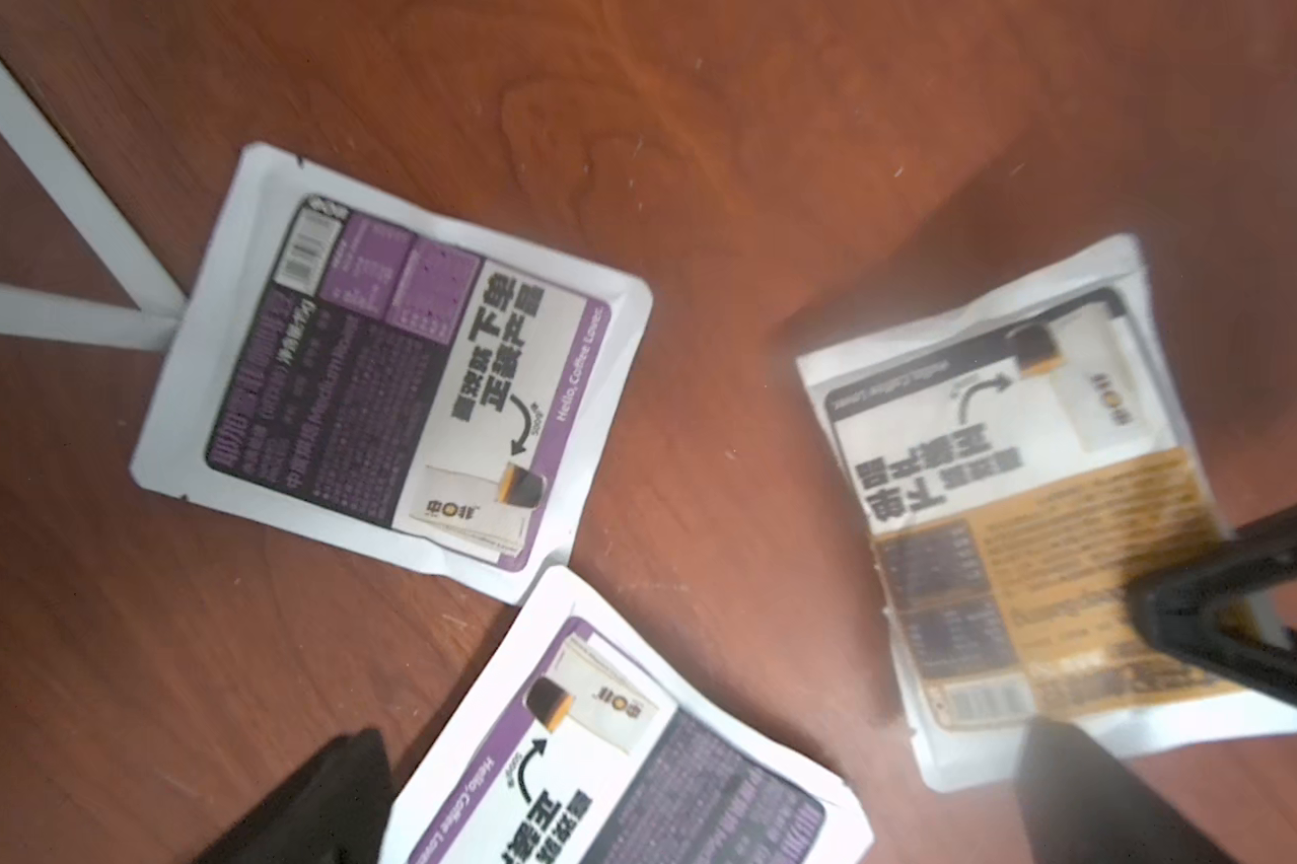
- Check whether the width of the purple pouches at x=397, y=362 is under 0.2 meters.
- Yes.
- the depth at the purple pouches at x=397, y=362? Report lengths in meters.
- 0.201 meters.
